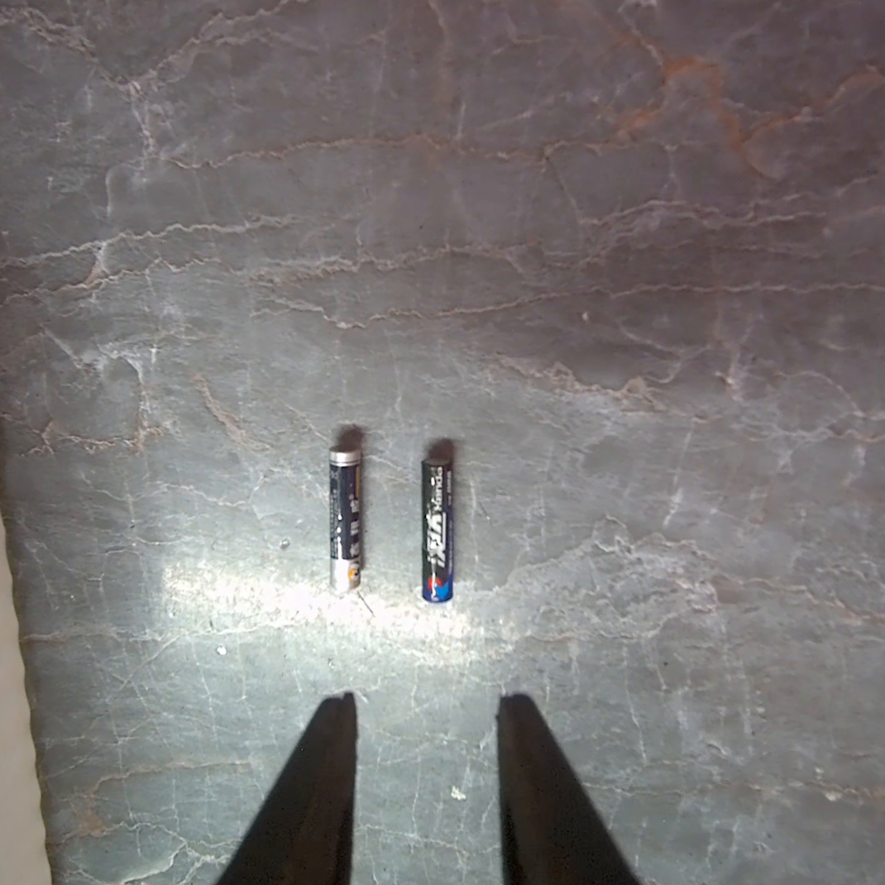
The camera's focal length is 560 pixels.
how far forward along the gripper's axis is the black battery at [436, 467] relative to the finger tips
Estimated 0.082 m.

